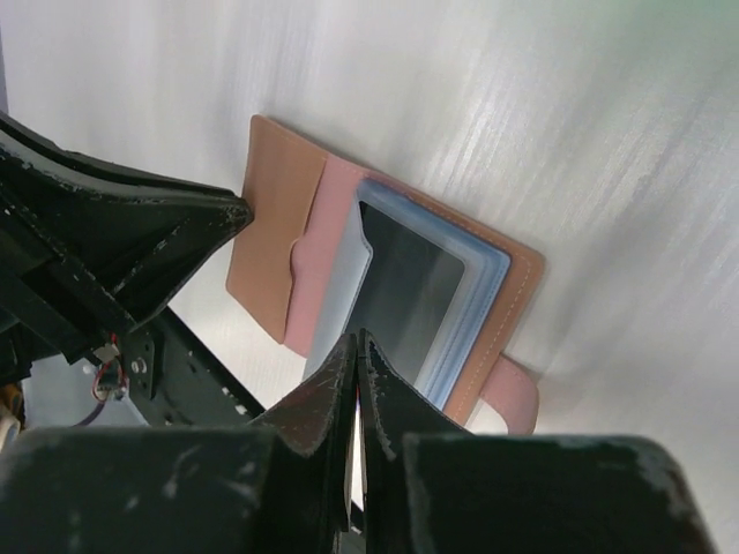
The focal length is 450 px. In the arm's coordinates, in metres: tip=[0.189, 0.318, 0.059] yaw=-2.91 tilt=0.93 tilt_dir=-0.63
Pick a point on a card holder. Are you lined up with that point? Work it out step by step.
Card holder: pixel (301, 187)
Going straight down, the gripper lands at: (420, 317)
Offset right in the picture ≈ -0.070 m
Offset up in the picture ≈ 0.048 m
Picture right, in the arm's axes = (cos(yaw), sin(yaw)) = (cos(-2.91), sin(-2.91)) = (-0.973, -0.230)
Picture up, in the arm's axes = (-sin(yaw), cos(yaw)) = (0.230, -0.973)
Move = offset right · picture right + offset up · picture up = -0.070 · (-0.973, -0.230) + 0.048 · (0.230, -0.973) = (0.079, -0.031) m
Goal = tip + move = (0.189, 0.318) + (0.079, -0.031) = (0.268, 0.287) m
Distance to move = √(0.079² + (-0.031)²) = 0.085 m
Lined up (within 0.02 m)? 0.085 ≥ 0.02, so no
